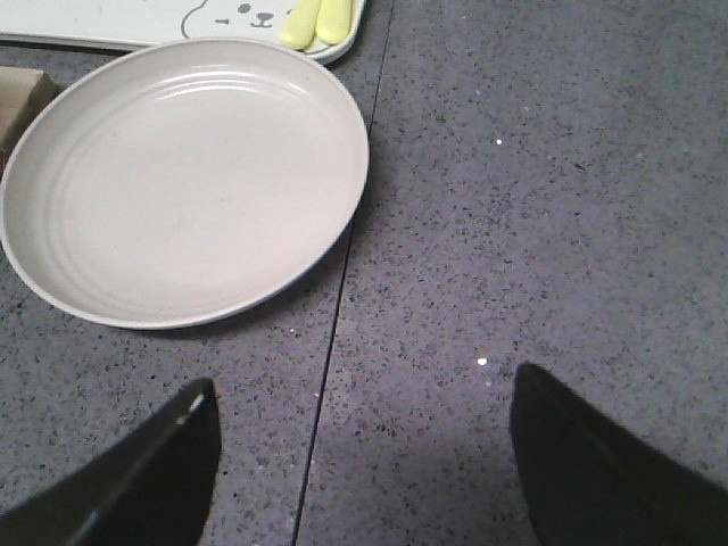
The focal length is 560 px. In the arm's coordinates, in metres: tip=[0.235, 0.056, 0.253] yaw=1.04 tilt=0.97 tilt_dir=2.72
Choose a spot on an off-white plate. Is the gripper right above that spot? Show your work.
Off-white plate: at (193, 175)
Where the gripper would land: (425, 523)
Gap right in the picture ≈ -0.119 m
Gap up in the picture ≈ 0.191 m
Picture right, in the arm's axes = (cos(yaw), sin(yaw)) = (cos(1.04), sin(1.04)) = (0.506, 0.862)
Picture up, in the arm's axes = (-sin(yaw), cos(yaw)) = (-0.862, 0.506)
Move = gap right × picture right + gap up × picture up = -0.119 × (0.506, 0.862) + 0.191 × (-0.862, 0.506) = (-0.225, -0.006) m
New position = tip + move = (0.235, 0.056) + (-0.225, -0.006) = (0.010, 0.050) m
Distance to move = √((-0.225)² + (-0.006)²) = 0.225 m
Lined up (within 0.02 m)? 0.225 ≥ 0.02, so no
